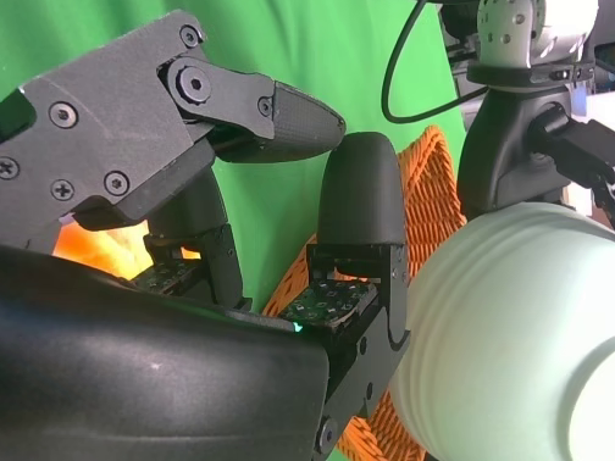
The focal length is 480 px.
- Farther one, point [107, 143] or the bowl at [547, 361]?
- The bowl at [547, 361]
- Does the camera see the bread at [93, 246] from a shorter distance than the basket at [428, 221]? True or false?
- True
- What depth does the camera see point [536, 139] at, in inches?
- 11.6 in
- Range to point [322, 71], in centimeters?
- 43.6 cm
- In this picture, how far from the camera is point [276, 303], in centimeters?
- 34.1 cm
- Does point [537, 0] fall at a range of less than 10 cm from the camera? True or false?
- False
